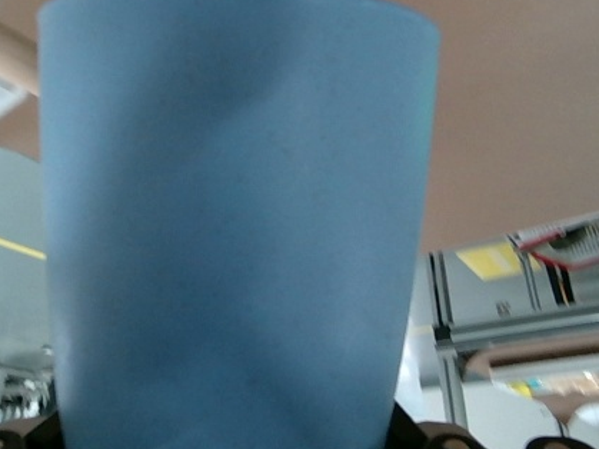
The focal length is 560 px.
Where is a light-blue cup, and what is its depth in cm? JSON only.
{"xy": [238, 125], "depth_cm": 8.1}
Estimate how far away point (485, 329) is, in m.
1.177
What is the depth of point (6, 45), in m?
0.152
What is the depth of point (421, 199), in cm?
10.2
